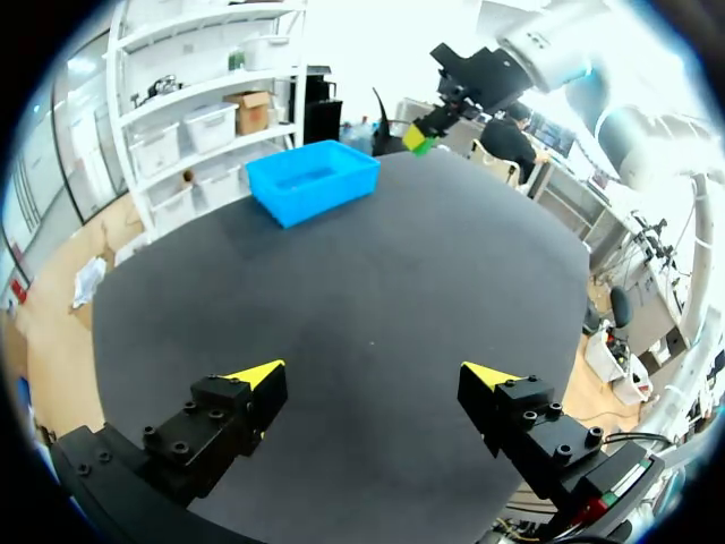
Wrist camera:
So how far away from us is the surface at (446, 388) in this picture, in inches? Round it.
10 in.
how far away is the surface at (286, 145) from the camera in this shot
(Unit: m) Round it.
1.52 m.
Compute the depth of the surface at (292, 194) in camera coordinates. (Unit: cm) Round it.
35 cm.
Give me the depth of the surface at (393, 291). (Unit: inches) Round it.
13 in.
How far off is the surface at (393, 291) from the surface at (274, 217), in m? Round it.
0.25 m.
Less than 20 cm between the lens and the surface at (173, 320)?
No.
